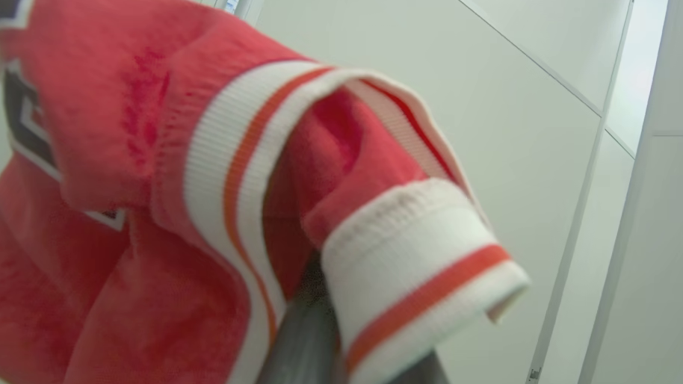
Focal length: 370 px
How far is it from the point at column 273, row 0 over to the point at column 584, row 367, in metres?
About 1.215 metres.
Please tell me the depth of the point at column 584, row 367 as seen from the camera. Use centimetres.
About 99.7 centimetres.
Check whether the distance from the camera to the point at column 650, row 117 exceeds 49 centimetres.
Yes.
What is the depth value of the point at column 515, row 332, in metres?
About 0.975 metres.
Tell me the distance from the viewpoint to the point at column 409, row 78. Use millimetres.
About 683 millimetres.
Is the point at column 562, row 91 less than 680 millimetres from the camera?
No.
